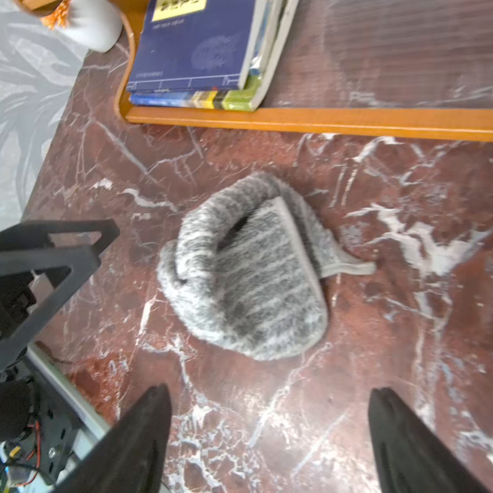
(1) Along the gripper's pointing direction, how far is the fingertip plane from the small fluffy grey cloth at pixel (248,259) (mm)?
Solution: 129 mm or so.
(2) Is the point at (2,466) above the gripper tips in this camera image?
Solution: No.
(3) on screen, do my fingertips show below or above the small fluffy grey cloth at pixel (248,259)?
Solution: The fingertips appear below the small fluffy grey cloth at pixel (248,259) in the picture.
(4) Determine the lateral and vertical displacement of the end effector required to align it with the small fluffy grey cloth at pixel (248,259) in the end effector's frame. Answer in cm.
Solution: It's 1.7 cm to the left and 3.4 cm down in the gripper's frame.
